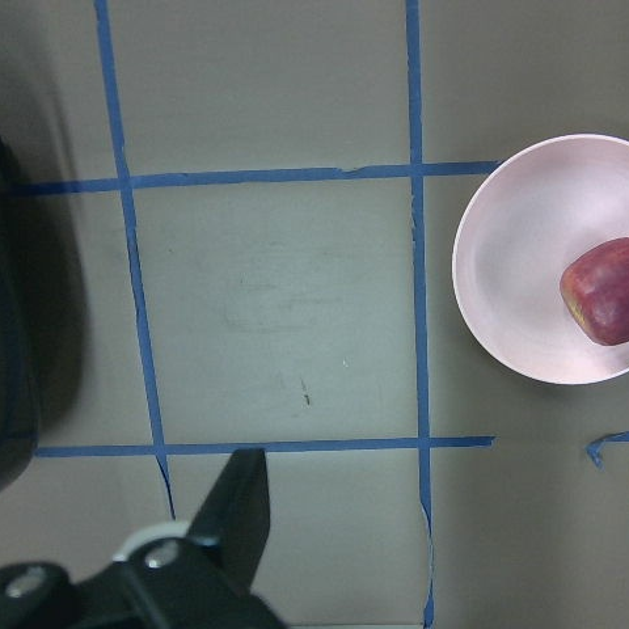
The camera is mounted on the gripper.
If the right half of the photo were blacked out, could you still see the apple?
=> no
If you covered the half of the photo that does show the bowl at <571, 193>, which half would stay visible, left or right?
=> left
